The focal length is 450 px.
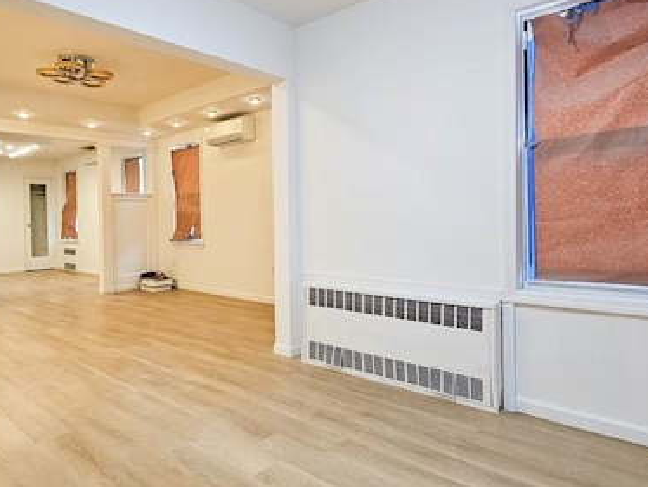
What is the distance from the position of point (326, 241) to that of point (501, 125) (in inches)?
57.4

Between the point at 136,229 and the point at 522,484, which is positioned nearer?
the point at 522,484

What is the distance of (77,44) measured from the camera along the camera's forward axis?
12.1ft

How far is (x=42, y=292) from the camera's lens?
21.8ft

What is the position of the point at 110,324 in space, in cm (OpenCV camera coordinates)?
(-235, 88, 461)

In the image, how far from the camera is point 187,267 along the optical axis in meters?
7.03

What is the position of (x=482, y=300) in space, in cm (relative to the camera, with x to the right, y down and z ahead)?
(89, 33, 282)

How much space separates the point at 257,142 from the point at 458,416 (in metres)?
4.45

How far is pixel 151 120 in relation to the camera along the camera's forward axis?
615cm

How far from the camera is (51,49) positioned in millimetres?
3771

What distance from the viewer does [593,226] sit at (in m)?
2.61

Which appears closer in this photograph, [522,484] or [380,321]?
[522,484]

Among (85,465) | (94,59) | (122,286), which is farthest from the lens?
(122,286)

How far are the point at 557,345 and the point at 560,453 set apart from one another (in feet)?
1.86

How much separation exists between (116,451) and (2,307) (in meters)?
4.65

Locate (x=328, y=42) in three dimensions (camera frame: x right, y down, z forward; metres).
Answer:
(0.01, -1.56, 3.43)

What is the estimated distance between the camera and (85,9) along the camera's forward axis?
7.25ft

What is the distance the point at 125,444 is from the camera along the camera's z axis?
2.17 metres

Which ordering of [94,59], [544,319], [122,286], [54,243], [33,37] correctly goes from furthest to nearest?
[54,243] → [122,286] → [94,59] → [33,37] → [544,319]

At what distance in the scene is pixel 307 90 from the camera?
11.7 ft

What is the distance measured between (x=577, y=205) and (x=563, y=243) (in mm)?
219

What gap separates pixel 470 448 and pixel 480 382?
0.53 metres
